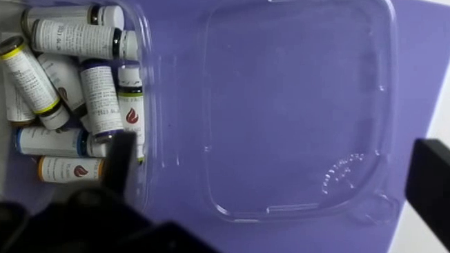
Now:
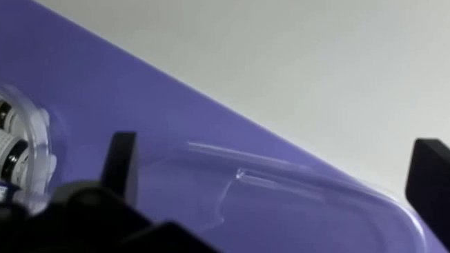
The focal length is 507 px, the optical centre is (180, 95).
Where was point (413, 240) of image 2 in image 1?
[390, 10]
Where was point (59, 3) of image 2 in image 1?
out of view
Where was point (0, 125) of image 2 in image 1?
[96, 23]
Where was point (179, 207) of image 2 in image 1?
[234, 42]
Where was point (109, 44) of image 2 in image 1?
out of view
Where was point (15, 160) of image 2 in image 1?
[118, 42]
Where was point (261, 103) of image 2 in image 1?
out of view
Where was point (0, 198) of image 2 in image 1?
[111, 73]
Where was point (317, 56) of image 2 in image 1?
out of view
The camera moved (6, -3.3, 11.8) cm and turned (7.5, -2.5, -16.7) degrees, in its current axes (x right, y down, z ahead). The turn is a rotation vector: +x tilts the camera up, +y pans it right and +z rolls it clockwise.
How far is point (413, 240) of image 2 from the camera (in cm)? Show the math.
Match in image 1: (390, 10)
Lens distortion: small
Without the rotation = (390, 10) rotated by (-7.5, 2.5, 16.7) degrees = (421, 143)
Disparity in y = 143 − 240 = -97 px
Pixels from centre = 143 − 95 = 48 px
Depth = (focal length × move down − pixels from centre × move ahead) ÷ disparity = (507 × (-3.3) − 48 × 11.8) ÷ (-97) = (-1673.1 − 566.4) ÷ (-97) = -2239.5 ÷ (-97) = 23.1 cm
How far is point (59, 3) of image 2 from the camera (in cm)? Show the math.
Match in image 1: out of view, so can't triangulate
Depth ≈ 28.6 cm
